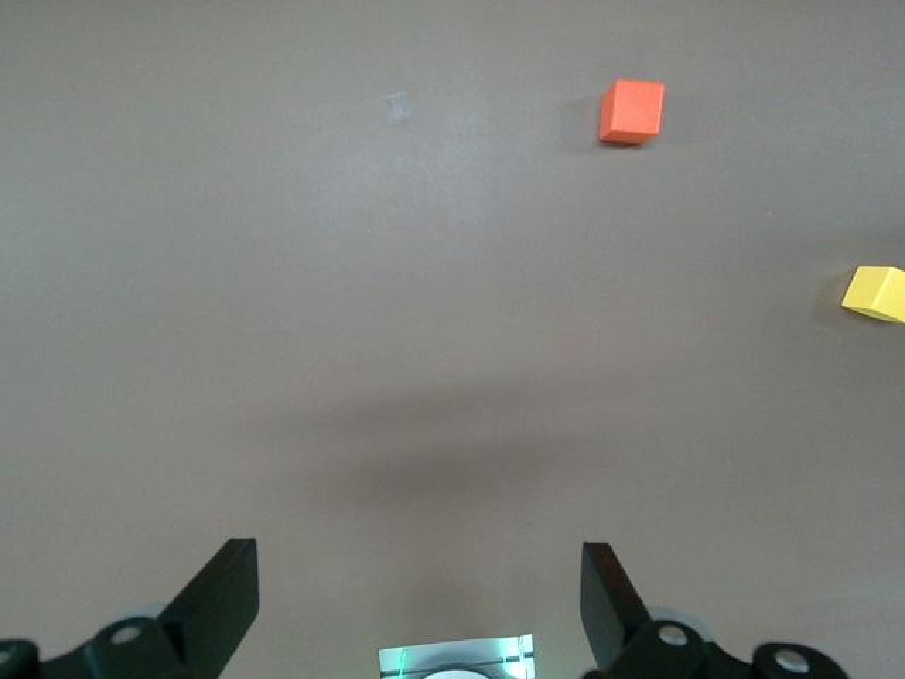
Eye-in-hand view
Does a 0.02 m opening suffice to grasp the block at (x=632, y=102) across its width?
Nope.

